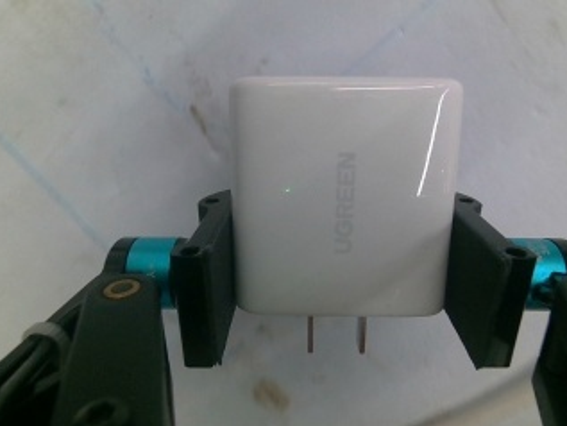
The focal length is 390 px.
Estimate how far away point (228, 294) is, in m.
0.088
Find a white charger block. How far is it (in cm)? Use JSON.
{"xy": [346, 154], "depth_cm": 8.3}
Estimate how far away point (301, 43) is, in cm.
11.9
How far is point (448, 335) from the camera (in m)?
0.141
